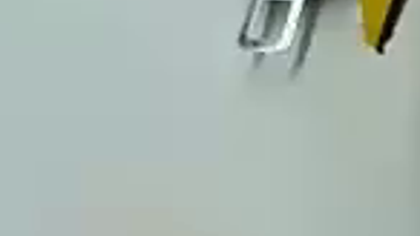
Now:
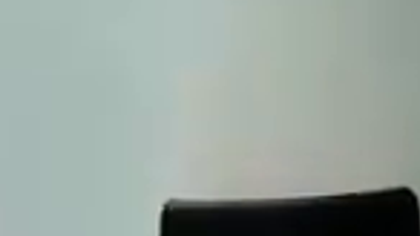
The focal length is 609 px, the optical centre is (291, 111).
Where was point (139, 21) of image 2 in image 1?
[126, 149]
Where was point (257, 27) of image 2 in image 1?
[197, 168]
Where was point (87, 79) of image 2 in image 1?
[85, 180]
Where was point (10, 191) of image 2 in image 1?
out of view
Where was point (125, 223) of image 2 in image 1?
out of view
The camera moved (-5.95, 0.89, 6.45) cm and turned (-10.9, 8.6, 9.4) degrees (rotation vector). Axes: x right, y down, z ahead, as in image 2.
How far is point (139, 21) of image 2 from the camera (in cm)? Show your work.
In image 1: (126, 149)
Lens distortion: too large to triangulate
Depth by eye: about 15.8 cm
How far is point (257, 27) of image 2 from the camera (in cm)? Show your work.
In image 1: (197, 168)
Lens distortion: small
Corrected for the turn = (197, 168) rotated by (10.9, -8.6, -9.4) degrees = (102, 75)
Parallax in x = 102 - 257 = -155 px
Pixels from centre = 102 - 291 = -189 px
Depth = (focal length * move right - pixels from centre * move ahead) / parallax = (609 * (-5.95) - (-189) * 6.45) / (-155) = (-3623.55 - (-1219.05)) / (-155) = -2404.5 / (-155) = 15.5 cm
